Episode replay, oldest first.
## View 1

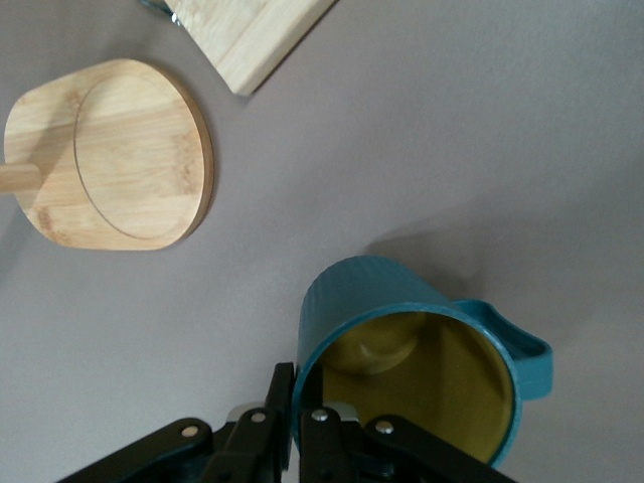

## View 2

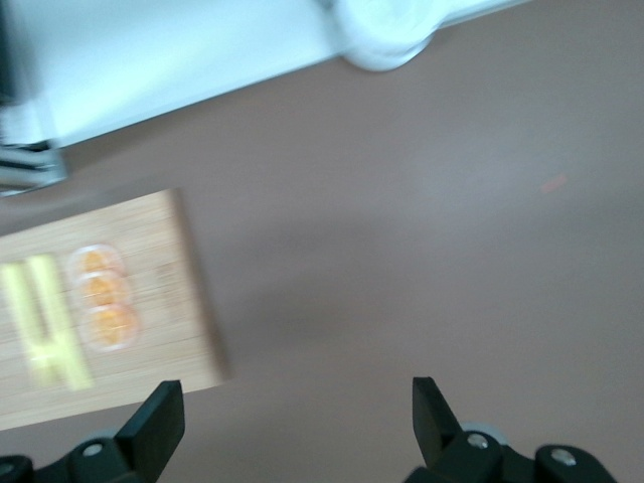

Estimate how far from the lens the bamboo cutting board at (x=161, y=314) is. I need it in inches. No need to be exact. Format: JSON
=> {"value_in": 18}
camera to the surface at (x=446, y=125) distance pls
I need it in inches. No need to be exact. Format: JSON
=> {"value_in": 17}
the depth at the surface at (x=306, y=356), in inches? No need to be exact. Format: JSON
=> {"value_in": 18}
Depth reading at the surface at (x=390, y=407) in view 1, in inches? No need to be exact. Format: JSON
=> {"value_in": 8}
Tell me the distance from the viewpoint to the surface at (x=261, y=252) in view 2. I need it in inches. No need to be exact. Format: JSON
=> {"value_in": 18}
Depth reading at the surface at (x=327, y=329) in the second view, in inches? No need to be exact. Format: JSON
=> {"value_in": 18}
